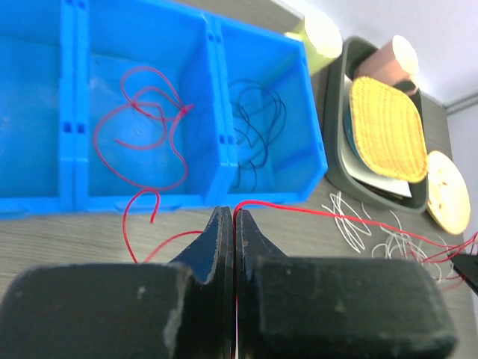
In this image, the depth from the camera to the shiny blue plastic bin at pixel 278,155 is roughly 47.5 cm.
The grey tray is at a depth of 62.6 cm.
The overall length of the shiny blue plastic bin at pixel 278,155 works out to 23.8 cm.
